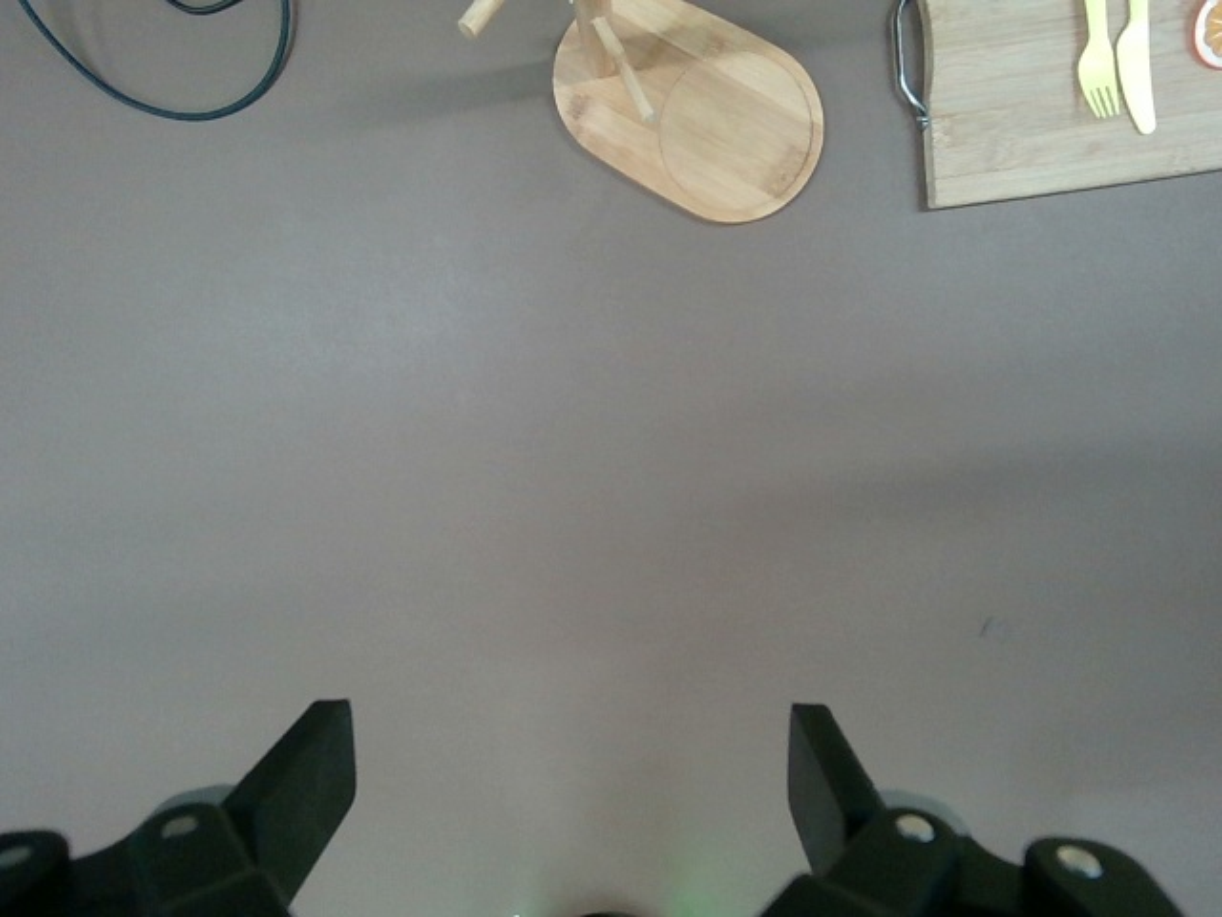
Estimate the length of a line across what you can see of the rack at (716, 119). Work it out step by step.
Physical size ≈ 21.9 cm
Edge pixels: (560, 42), (812, 169)
Apparent size = √((812 - 560)² + (169 - 42)²) = 282 px
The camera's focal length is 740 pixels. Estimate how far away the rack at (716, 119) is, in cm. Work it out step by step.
Depth = focal length × physical size / apparent size = 740 × 21.9 / 282 = 57.5 cm
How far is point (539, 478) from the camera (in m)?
0.64
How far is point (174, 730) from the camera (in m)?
0.69
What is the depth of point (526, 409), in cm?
62.7
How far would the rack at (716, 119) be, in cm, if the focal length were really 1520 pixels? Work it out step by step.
Depth = focal length × physical size / apparent size = 1520 × 21.9 / 282 = 118.0 cm
